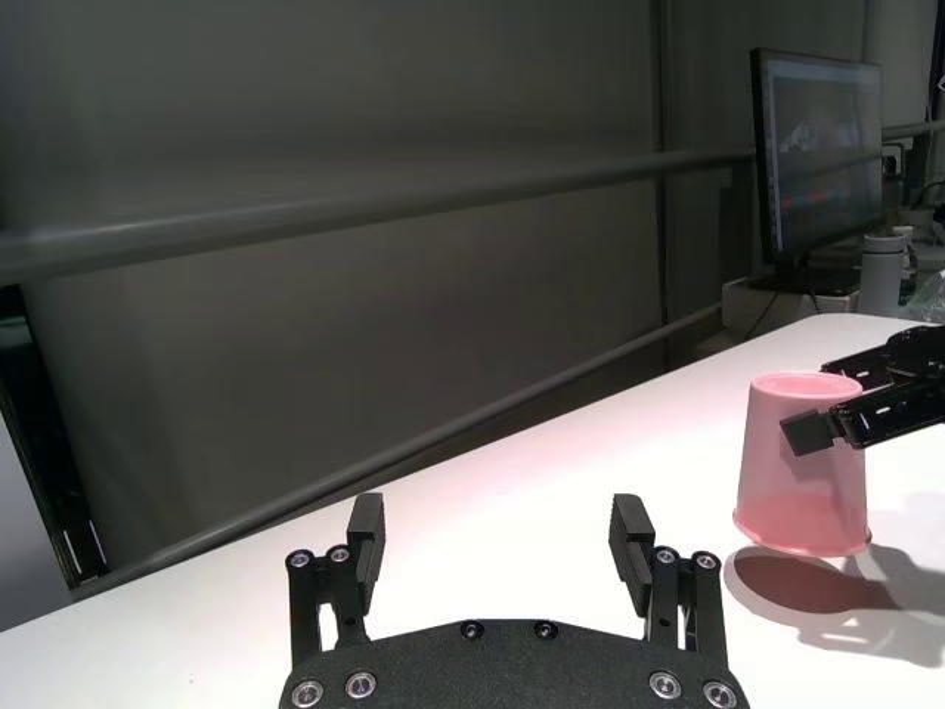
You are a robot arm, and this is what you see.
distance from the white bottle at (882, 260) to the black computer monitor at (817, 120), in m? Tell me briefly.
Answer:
About 0.308m, straight-line.
